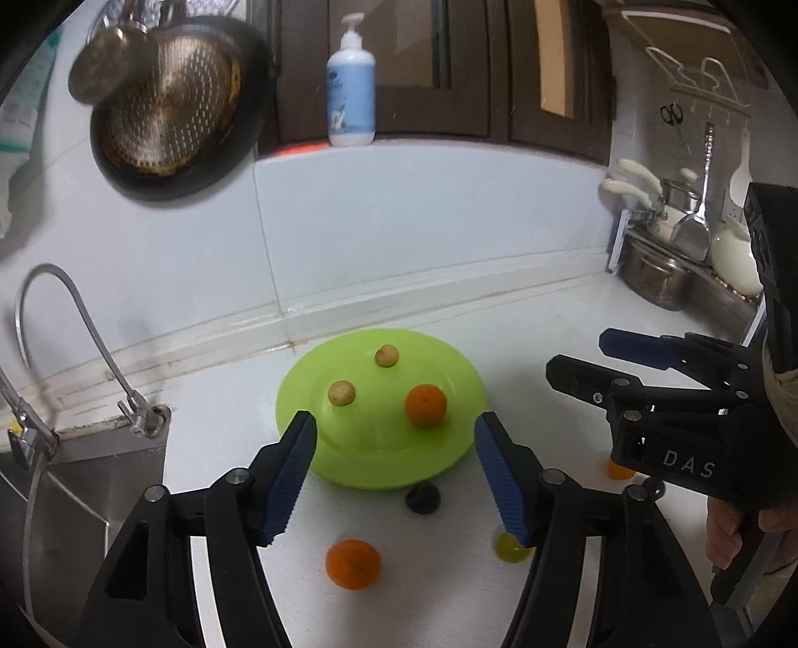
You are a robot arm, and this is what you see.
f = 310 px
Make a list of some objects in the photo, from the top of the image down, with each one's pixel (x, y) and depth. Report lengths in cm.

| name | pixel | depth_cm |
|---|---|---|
| small brown round fruit | [387, 356] | 35.2 |
| small brown round fruit | [342, 393] | 30.5 |
| orange fruit | [425, 405] | 27.7 |
| green plate | [370, 442] | 27.9 |
| dark round fruit | [425, 498] | 21.5 |
| orange fruit | [350, 564] | 16.2 |

